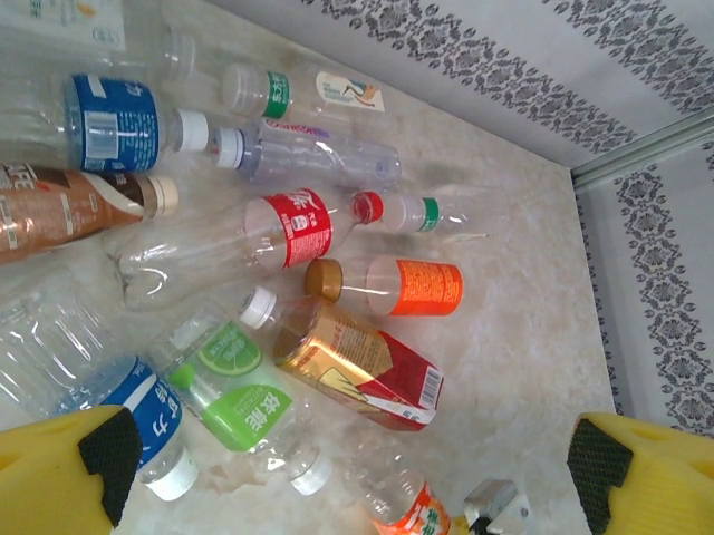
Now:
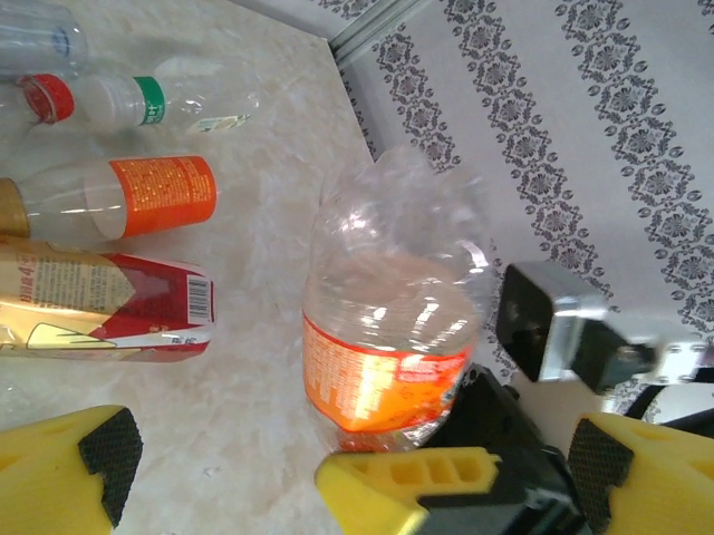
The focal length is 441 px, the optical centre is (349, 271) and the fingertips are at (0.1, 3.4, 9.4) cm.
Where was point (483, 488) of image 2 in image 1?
out of view
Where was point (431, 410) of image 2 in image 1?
out of view
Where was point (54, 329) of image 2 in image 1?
[338, 374]
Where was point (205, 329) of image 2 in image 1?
[428, 413]
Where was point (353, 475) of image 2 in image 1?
out of view
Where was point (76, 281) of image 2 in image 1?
[361, 346]
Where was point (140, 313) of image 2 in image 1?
[390, 384]
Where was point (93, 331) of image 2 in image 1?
[359, 385]
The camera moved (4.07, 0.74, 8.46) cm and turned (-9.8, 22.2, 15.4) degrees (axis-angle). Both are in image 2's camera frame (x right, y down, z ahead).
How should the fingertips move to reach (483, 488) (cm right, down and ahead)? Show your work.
Match in image 1: out of view, so can't triangulate
Estimated depth ~ 15.1 cm
Right of the camera = (x - centre x) * depth / focal length = (483 - 349) * 15.1 / 441 = 4.6 cm
Down from the camera = (y - centre y) * depth / focal length = (488 - 271) * 15.1 / 441 = 7.4 cm
Offset = (right, down, depth) - fingertips = (4.6, 7.4, 15.1) - (0.1, 3.4, 9.4) = (4.5, 4.0, 5.7) cm
Between the fingers? no
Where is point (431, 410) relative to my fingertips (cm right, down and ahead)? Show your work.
Match in image 1: out of view, so can't triangulate
Estimated depth ~ 15.4 cm
Right of the camera = (x - centre x) * depth / focal length = (431 - 349) * 15.4 / 441 = 2.9 cm
Down from the camera = (y - centre y) * depth / focal length = (410 - 271) * 15.4 / 441 = 4.9 cm
Offset = (right, down, depth) - fingertips = (2.9, 4.9, 15.4) - (0.1, 3.4, 9.4) = (2.8, 1.5, 6.0) cm
Between the fingers? no
